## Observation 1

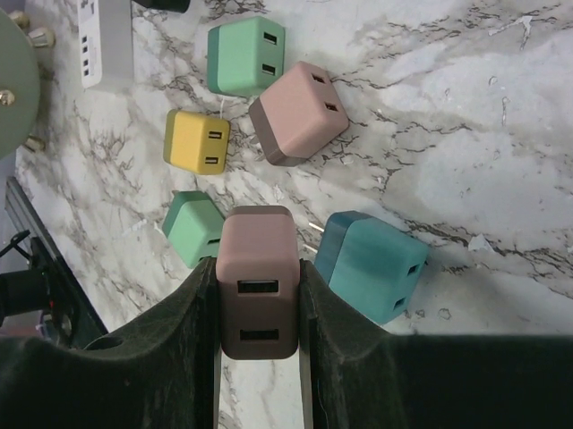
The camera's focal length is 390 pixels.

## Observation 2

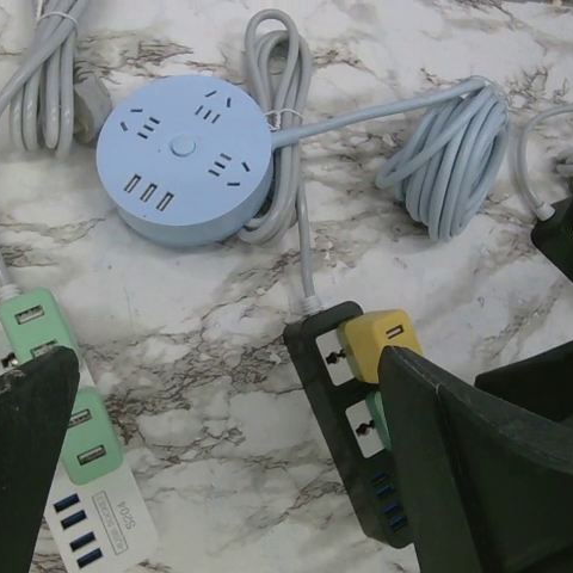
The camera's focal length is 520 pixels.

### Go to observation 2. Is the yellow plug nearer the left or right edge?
right

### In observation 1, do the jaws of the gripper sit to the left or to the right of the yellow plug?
right

